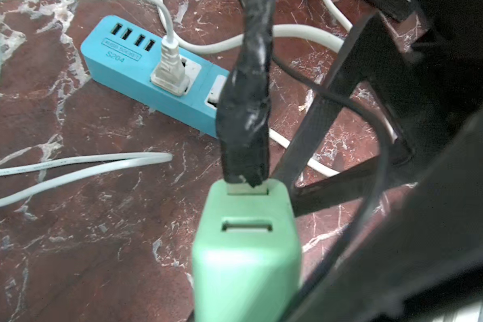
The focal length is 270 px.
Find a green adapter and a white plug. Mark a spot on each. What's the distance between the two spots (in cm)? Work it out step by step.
Green adapter: at (247, 256), depth: about 5.7 cm
White plug: at (169, 78), depth: about 21.9 cm
Difference across the image: about 10.4 cm
Depth difference = 21.9 - 5.7 = 16.2 cm
Distance = sqrt(difference across the image^2 + depth difference^2) = sqrt(10.4^2 + 16.2^2) = 19.3 cm
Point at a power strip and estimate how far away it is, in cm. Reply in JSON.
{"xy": [121, 49], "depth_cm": 23.3}
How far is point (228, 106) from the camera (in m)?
0.069
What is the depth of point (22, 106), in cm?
22.9
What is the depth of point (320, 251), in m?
0.243
